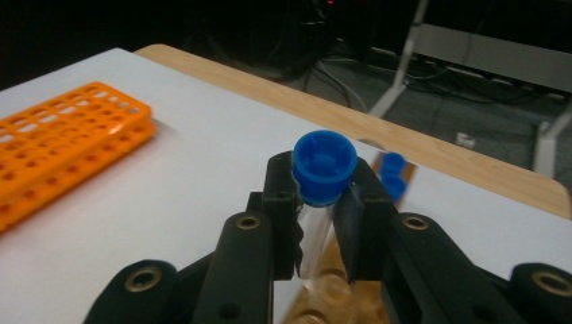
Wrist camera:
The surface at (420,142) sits 44.3 cm from the camera.
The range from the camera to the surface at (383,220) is 7.4 cm.
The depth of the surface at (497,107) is 163.1 cm.
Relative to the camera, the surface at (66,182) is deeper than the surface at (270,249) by 25.6 cm.
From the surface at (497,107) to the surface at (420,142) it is 156.6 cm.
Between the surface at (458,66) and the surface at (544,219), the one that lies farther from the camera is the surface at (458,66).
